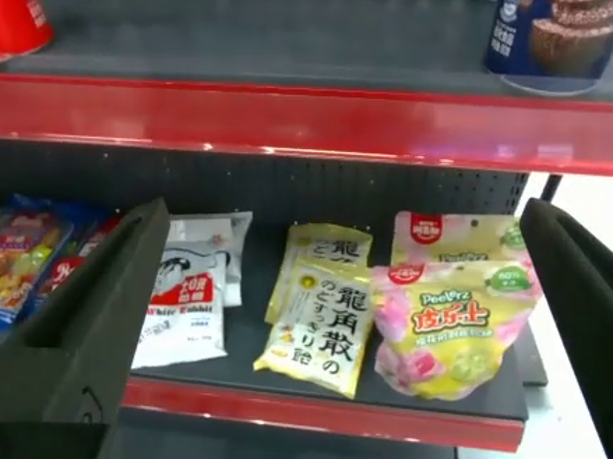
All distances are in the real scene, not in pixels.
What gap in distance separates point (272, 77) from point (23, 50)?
157 millimetres

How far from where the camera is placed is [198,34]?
12.47 inches

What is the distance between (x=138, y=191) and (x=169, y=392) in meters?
0.34

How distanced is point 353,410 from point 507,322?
213mm

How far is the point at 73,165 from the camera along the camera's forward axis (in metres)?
0.74

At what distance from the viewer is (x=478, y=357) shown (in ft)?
1.71

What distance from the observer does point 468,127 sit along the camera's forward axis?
25.2 centimetres

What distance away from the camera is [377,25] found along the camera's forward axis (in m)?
0.32

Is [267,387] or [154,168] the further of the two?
[154,168]

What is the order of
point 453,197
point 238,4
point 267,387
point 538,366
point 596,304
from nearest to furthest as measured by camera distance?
point 596,304 → point 238,4 → point 267,387 → point 453,197 → point 538,366

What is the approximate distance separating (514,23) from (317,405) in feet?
1.56

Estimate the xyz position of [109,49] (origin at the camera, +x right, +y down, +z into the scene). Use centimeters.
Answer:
(-12.7, -11.6, 29.6)

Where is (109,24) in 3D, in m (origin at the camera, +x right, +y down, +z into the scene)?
(-0.143, -0.150, 0.334)

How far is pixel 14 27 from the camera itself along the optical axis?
271 mm

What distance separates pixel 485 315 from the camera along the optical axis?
487 millimetres

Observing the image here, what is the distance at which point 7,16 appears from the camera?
0.27 m

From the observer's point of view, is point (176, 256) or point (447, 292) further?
point (176, 256)

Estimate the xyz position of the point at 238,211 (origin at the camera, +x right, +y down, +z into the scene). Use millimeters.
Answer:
(-113, -29, 762)

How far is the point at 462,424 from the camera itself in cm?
56.2

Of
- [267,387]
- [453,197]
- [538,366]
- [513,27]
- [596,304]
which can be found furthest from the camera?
[538,366]

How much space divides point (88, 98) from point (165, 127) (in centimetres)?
4.9

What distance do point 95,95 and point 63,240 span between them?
1.744ft
